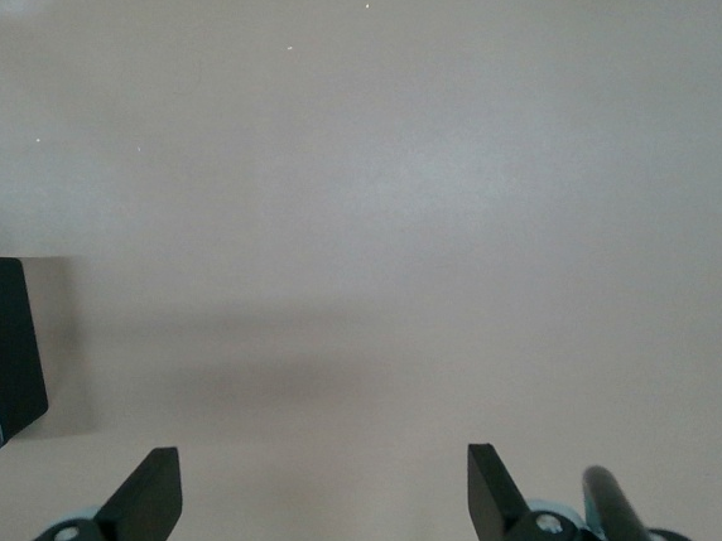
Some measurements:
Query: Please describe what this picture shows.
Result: The picture shows a mostly bare, pale surface with soft shadows, two dark gripper fingers at the bottom edge and part of a dark object at the left edge.
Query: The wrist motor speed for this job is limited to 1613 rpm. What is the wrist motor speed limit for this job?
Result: 1613 rpm
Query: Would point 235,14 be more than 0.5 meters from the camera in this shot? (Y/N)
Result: Y
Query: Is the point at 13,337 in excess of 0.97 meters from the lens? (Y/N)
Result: N
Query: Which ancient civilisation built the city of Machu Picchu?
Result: Machu Picchu was built by the Inca civilisation.
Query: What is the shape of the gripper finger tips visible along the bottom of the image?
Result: The finger tips are angular and wedge-shaped.
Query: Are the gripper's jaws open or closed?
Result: Open
